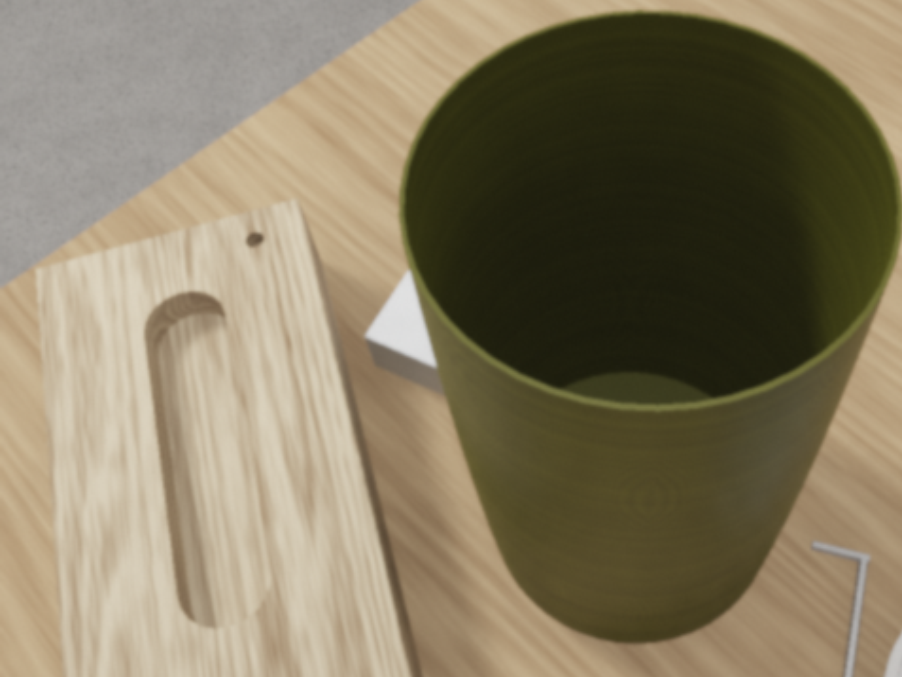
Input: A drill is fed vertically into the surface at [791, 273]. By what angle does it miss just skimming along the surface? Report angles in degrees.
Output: 1
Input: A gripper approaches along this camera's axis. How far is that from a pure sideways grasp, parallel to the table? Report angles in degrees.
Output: 59
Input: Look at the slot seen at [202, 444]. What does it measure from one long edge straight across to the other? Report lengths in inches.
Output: 1.0
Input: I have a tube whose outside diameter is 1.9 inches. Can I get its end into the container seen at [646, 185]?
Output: yes
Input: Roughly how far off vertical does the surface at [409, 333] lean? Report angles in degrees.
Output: 90
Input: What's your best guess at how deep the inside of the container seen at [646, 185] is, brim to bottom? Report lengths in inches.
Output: 6.2
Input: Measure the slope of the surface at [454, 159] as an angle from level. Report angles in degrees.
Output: 90
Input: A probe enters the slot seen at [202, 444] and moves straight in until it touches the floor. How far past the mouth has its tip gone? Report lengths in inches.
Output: 0.5
